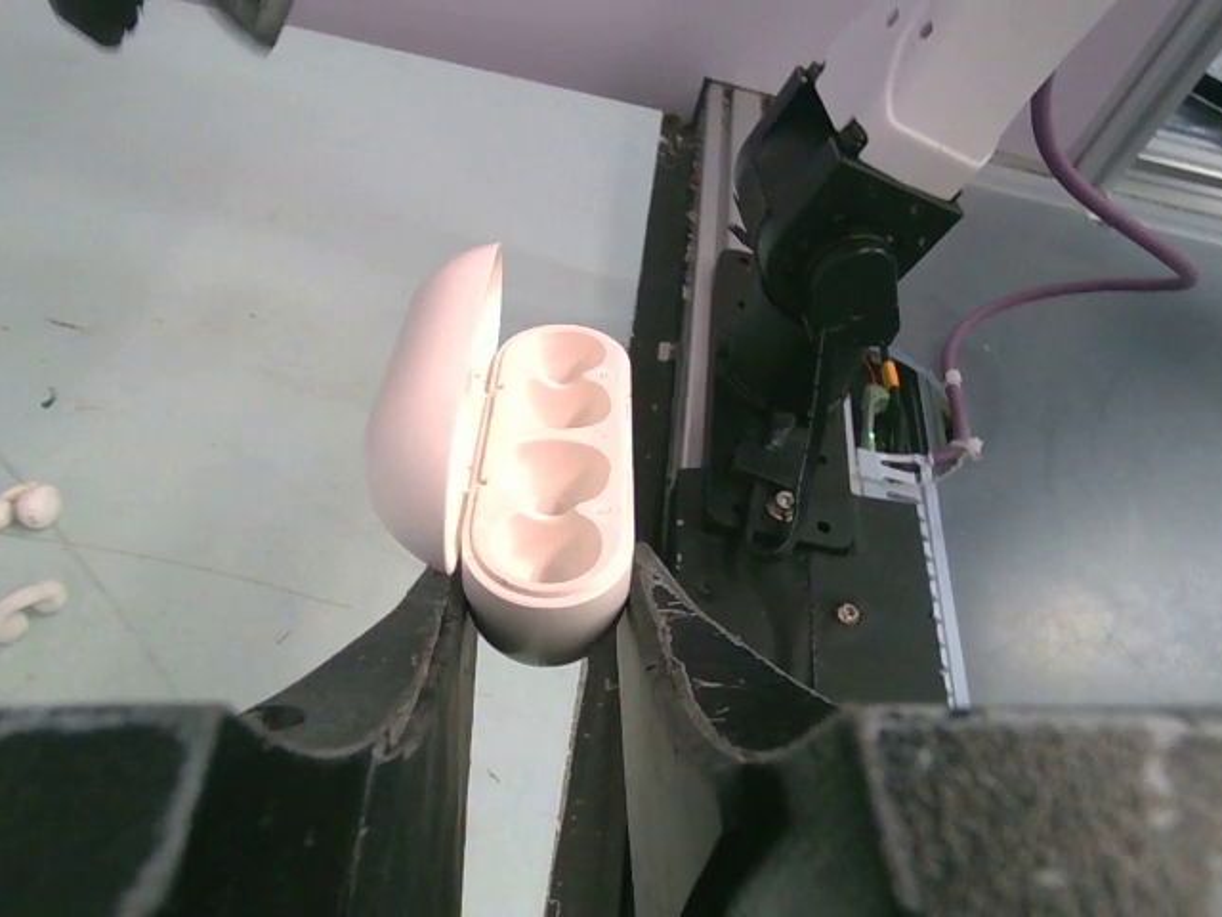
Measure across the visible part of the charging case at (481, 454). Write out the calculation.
True size ≈ 3.9 cm
Endpoints: (367, 454), (631, 454)
Size in pixels = 631 - 367 = 264 px
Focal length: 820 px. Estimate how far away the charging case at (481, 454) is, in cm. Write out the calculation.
Distance from the camera = focal length × true size / size in pixels = 820 × 3.9 / 264 = 12.1 cm
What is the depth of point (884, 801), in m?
0.039
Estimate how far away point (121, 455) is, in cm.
34.9
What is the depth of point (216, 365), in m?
0.387
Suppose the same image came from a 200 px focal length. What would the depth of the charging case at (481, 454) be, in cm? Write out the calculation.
Distance from the camera = focal length × true size / size in pixels = 200 × 3.9 / 264 = 3.0 cm
